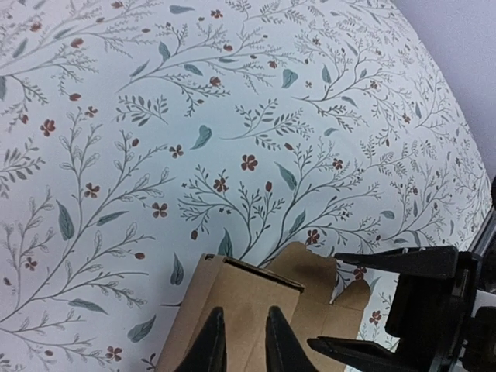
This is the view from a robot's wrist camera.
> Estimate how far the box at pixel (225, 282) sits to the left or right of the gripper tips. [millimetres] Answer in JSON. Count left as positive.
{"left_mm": 11}
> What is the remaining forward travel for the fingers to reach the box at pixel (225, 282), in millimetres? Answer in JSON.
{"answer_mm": 33}
